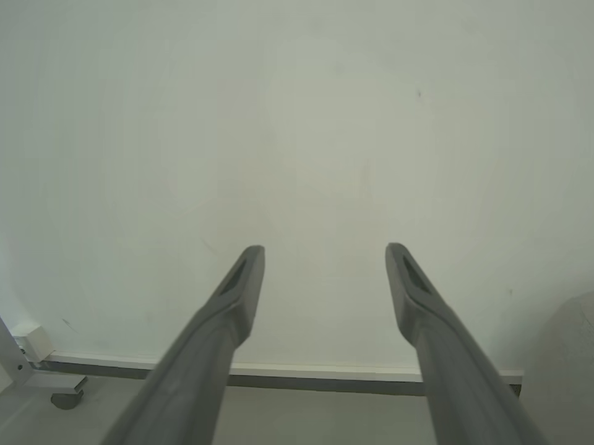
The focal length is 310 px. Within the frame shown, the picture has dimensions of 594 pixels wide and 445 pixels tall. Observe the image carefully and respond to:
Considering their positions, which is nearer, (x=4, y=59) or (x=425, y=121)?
(x=425, y=121)

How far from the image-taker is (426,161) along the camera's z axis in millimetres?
433

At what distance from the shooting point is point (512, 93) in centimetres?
37.6

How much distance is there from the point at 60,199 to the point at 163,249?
23.3cm

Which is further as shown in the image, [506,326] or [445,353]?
[506,326]

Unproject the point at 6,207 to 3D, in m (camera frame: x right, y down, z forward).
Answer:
(-0.620, -0.031, 0.708)

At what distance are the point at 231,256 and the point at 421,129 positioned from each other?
396 millimetres

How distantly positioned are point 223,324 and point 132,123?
568 millimetres

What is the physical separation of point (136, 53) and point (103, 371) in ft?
2.42

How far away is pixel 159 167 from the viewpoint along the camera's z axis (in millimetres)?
568

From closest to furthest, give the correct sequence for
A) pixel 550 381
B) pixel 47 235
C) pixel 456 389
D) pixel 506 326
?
pixel 456 389 → pixel 550 381 → pixel 506 326 → pixel 47 235

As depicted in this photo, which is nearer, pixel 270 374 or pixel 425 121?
pixel 425 121

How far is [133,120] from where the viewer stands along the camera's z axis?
55.3 cm

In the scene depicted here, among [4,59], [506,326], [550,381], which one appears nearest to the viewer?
[550,381]

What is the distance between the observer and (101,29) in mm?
519

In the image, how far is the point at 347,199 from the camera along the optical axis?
1.596 feet

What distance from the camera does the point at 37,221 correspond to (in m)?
0.69

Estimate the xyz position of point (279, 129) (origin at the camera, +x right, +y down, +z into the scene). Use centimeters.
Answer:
(-2.5, -14.3, 48.5)

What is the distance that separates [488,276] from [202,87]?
0.55 m

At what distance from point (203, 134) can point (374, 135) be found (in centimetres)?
27.6

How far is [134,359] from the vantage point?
756mm

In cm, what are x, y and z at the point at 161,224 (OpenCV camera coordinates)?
(-25.4, 0.6, 60.6)

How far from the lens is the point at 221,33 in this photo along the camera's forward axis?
0.47 meters
